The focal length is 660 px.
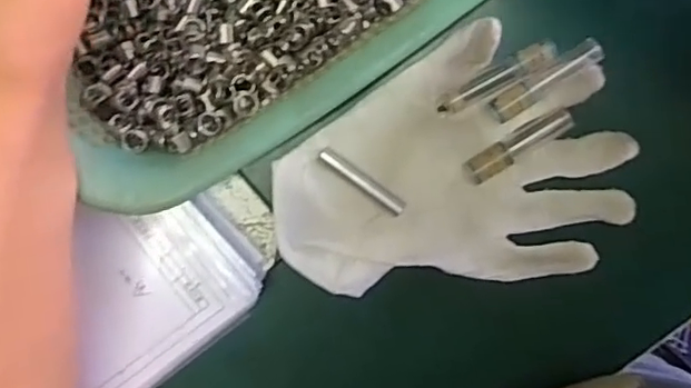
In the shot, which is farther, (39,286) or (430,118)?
(430,118)

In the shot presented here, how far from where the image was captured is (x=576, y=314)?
40.5cm

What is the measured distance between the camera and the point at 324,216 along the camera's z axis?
1.074ft

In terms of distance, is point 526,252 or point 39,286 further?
point 526,252

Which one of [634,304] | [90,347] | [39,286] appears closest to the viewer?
[39,286]

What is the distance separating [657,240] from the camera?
15.21 inches

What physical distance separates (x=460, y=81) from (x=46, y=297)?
8.01 inches

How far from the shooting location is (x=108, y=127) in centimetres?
27.9

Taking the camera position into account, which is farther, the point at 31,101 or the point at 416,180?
the point at 416,180

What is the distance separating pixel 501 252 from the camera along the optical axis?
0.328 meters

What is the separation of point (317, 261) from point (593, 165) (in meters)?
0.145

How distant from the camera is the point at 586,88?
0.319 meters

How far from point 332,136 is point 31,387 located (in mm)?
164

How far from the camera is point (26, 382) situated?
26.3cm

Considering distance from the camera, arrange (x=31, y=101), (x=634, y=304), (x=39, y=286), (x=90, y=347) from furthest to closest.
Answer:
(x=634, y=304) > (x=90, y=347) > (x=39, y=286) > (x=31, y=101)

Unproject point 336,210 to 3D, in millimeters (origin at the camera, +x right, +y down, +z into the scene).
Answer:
(-4, 8, 328)

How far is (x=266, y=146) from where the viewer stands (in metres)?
0.258

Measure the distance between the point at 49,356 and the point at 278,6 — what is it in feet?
0.572

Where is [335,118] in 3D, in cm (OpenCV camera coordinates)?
(-0.5, -3.8, 32.5)

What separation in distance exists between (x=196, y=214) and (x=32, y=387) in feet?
0.314

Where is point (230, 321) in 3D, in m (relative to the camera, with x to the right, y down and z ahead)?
(-0.054, 0.060, 0.322)

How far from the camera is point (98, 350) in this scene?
12.52 inches

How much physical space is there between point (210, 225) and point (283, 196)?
37 mm
